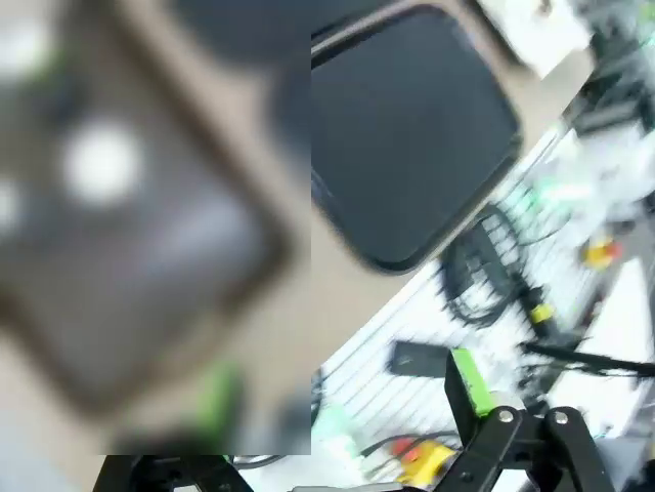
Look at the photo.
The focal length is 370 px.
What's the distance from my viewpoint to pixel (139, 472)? About 9.0cm.
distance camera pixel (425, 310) I'd say 62.9cm.
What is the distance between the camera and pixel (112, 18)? Its depth is about 30.4cm.
